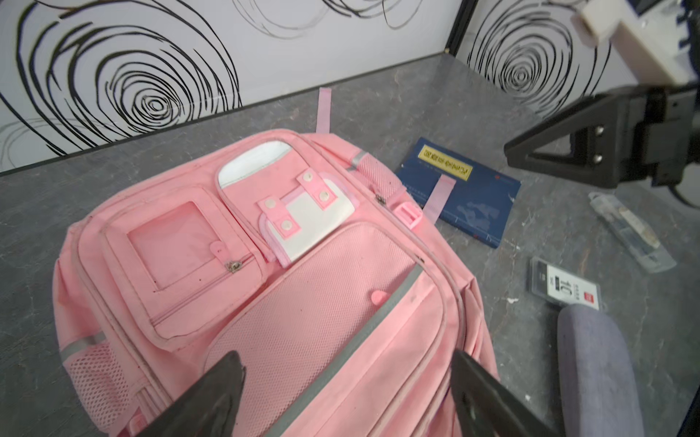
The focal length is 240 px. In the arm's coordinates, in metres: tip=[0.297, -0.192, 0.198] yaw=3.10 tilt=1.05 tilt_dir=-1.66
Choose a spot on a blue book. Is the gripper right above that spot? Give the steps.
Blue book: pixel (485, 192)
Spot straight below the gripper: (332, 381)
Error right in the picture ≈ 0.247 m
Error up in the picture ≈ 0.251 m
Picture right, in the arm's axes = (cos(yaw), sin(yaw)) = (cos(3.10), sin(3.10)) = (-0.999, 0.042)
Picture up, in the arm's axes = (-sin(yaw), cos(yaw)) = (-0.042, -0.999)
Move = error right × picture right + error up × picture up = 0.247 × (-0.999, 0.042) + 0.251 × (-0.042, -0.999) = (-0.257, -0.240) m
Goal = tip + move = (0.297, -0.192) + (-0.257, -0.240) = (0.040, -0.432) m
Distance to move = √((-0.257)² + (-0.240)²) = 0.352 m
Lined up (within 0.02 m)? 0.352 ≥ 0.02, so no
